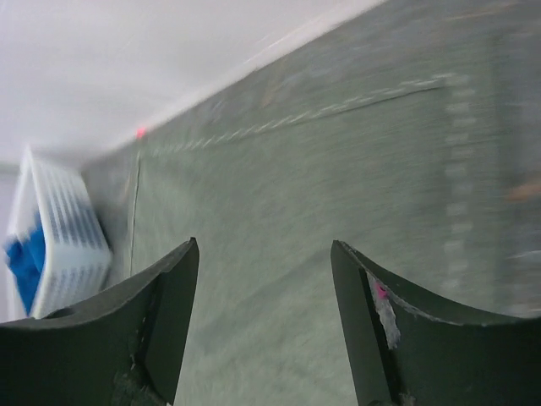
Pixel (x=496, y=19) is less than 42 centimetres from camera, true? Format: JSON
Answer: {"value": true}
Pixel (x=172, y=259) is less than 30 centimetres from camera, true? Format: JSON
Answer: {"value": true}
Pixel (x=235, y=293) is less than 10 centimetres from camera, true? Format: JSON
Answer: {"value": false}
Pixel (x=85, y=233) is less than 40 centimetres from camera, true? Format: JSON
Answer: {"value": false}
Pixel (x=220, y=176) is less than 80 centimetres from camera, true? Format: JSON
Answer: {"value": true}
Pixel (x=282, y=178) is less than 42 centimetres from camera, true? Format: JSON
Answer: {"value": true}
